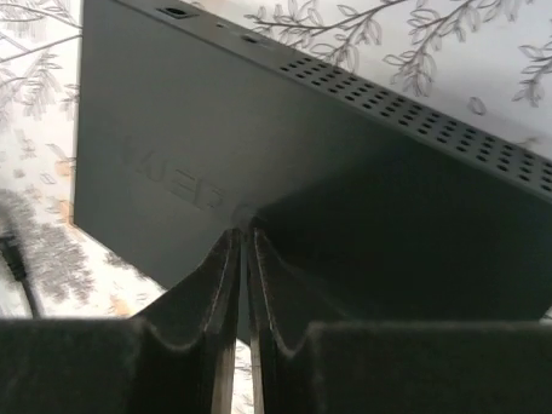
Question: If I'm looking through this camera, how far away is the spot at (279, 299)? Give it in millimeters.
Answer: Close to 93mm.

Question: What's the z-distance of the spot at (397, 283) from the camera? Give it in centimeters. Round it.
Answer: It's roughly 13cm from the lens.

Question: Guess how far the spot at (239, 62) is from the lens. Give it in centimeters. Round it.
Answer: I'd estimate 13cm.

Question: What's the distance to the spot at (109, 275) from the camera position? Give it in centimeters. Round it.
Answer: I'd estimate 25cm.

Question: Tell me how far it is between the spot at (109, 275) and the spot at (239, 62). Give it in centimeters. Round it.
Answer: Straight line: 16cm.

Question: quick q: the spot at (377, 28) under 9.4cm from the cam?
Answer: No.

